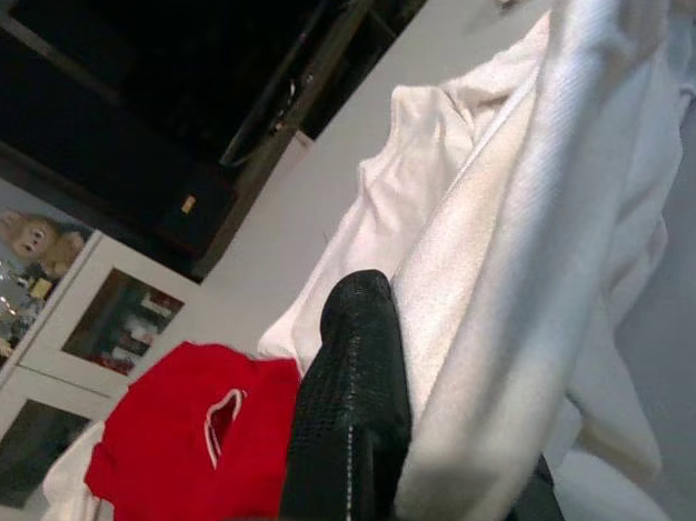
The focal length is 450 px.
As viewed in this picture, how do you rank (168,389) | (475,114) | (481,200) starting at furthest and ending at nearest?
(168,389)
(475,114)
(481,200)

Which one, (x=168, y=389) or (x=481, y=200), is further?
(x=168, y=389)

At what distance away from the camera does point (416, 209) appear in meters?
0.398

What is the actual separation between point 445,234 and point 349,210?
16.71 inches

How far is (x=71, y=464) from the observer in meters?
0.692

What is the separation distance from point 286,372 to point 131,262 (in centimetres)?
97.7

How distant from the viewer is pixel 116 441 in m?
0.592

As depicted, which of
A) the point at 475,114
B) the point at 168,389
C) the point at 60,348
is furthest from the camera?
the point at 60,348

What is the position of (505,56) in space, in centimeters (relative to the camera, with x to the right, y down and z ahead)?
(13.7, -17.9, 39.1)

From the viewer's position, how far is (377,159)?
0.512m

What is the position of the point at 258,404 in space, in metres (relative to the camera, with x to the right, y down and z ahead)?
(-0.063, 0.101, 0.313)

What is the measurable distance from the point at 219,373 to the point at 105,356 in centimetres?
85.4

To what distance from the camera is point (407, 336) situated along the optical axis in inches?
2.79

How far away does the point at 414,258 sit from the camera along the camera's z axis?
0.083 metres

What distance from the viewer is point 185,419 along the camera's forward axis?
0.504m

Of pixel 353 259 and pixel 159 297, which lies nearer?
pixel 353 259

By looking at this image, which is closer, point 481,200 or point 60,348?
point 481,200

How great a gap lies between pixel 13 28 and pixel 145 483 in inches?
45.68

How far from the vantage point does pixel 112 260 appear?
1.137m

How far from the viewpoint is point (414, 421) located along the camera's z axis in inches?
2.39

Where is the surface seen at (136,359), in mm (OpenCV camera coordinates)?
(-581, 271, 1231)

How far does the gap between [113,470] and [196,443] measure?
0.202 m

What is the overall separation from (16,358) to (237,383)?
34.17 inches
